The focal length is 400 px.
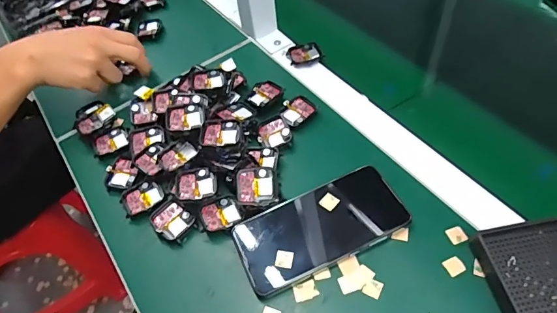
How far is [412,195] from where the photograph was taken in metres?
0.406

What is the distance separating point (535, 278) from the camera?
33.6 centimetres

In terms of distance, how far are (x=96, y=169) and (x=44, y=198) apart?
0.426m

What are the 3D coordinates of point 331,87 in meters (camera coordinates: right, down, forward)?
(0.070, -0.093, 0.534)

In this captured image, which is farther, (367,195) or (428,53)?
(428,53)

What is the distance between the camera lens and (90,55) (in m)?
0.491

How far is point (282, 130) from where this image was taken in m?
0.466

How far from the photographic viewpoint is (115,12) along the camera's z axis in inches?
24.95

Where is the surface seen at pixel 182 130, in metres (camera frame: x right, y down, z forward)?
(-0.102, -0.027, 0.427)

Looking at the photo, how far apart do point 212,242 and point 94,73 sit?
26.7 cm

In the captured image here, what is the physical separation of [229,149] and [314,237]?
0.397 ft

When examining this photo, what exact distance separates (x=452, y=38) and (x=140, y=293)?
0.832 metres

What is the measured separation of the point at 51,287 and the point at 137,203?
92.9 cm

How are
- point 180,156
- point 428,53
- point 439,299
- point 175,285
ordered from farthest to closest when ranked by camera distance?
point 428,53
point 180,156
point 175,285
point 439,299

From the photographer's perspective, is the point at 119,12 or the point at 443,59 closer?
the point at 119,12

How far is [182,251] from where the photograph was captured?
0.402 m

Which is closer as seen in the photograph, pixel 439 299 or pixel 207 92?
pixel 439 299

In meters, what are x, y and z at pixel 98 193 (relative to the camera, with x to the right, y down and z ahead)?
(-0.203, 0.042, 0.452)

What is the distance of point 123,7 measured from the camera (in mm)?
641

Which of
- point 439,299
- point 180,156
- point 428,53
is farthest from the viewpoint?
point 428,53

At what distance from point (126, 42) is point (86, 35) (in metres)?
0.047

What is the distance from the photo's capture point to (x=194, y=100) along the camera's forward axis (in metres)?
0.471

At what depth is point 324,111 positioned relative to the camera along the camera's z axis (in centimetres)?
48.1
